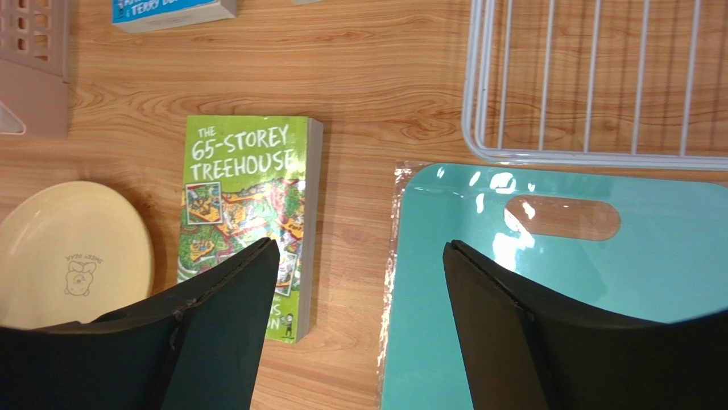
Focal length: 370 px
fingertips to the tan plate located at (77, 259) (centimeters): 40
